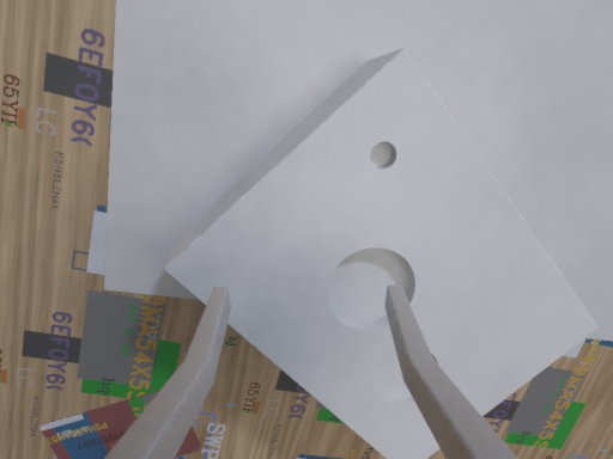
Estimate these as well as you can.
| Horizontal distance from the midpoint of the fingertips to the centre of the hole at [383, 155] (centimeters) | 5 |
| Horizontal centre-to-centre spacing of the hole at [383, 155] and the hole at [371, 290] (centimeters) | 6 |
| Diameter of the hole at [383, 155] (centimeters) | 1 |
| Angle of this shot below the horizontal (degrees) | 71 |
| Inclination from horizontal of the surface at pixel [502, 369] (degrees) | 0 |
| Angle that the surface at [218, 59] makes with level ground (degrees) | 0 |
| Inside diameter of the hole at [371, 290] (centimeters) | 4 |
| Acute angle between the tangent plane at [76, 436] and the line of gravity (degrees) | 90 |
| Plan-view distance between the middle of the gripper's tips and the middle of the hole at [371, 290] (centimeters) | 5 |
